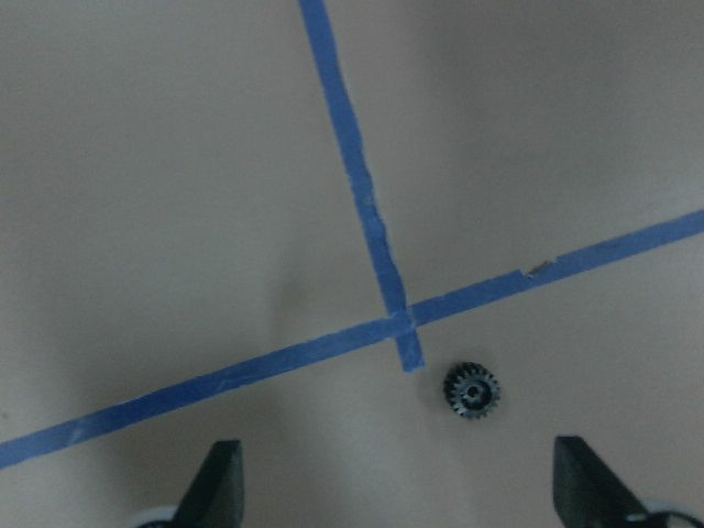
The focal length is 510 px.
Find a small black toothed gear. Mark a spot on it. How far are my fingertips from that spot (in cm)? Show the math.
Where the fingertips would meet: at (394, 449), depth ≈ 16.0 cm
Small black toothed gear: at (473, 391), depth ≈ 21.7 cm
Forward = object depth - fingertip depth = 21.7 - 16.0 = 5.7 cm
Right of the fingertips ≈ 3.8 cm
Down from the fingertips ≈ -0.4 cm
Straight-line distance = √(forward² + right² + down²) = √(5.7² + 3.8² + (-0.4)²) = 6.9 cm
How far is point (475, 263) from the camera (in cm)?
21.6
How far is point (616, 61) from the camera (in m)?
0.213
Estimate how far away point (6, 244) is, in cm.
20.0
